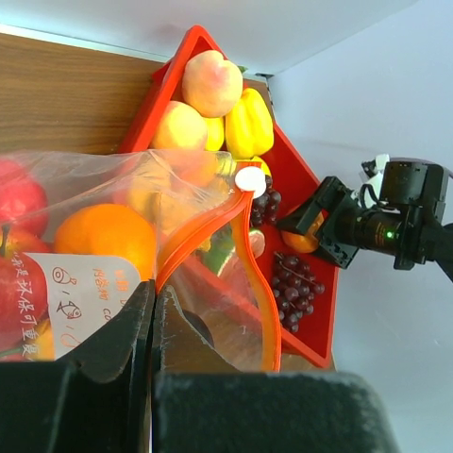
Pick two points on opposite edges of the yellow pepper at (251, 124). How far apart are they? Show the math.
Real span ~ 6.4 cm
Edge pixels: (226, 124), (272, 124)
Span in the image = 272 - 226 = 46 px
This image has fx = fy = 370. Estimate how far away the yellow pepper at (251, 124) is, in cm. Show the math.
Distance from the camera = focal length * real span / span in the image = 370 * 6.4 / 46 = 51.5 cm
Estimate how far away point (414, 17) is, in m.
0.600
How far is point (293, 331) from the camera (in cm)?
56.5
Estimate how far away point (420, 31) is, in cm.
59.9
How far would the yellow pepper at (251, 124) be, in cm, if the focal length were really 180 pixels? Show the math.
Distance from the camera = focal length * real span / span in the image = 180 * 6.4 / 46 = 25.0 cm
